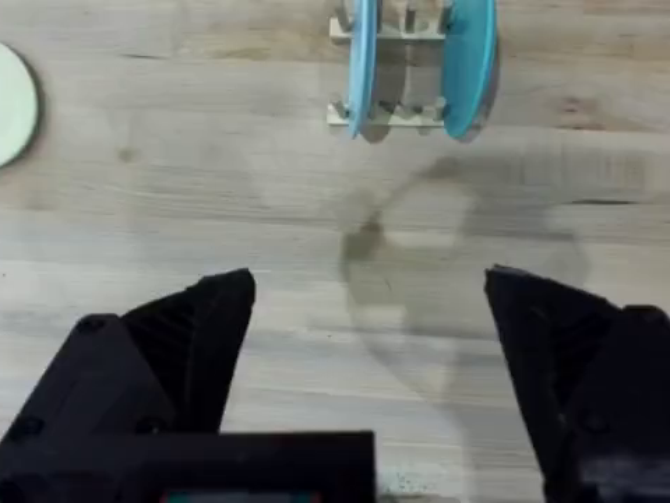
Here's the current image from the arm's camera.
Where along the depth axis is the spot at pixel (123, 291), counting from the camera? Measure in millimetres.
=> Its depth is about 463 millimetres.
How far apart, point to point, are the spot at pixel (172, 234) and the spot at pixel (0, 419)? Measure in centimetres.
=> They're about 24.0 centimetres apart.
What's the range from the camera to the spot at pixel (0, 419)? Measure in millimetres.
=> I'd estimate 489 millimetres.
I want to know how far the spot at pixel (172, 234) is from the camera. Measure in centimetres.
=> 45.2 centimetres.
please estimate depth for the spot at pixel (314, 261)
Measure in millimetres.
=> Roughly 439 millimetres.
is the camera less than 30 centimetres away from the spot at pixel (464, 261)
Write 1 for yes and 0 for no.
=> 0
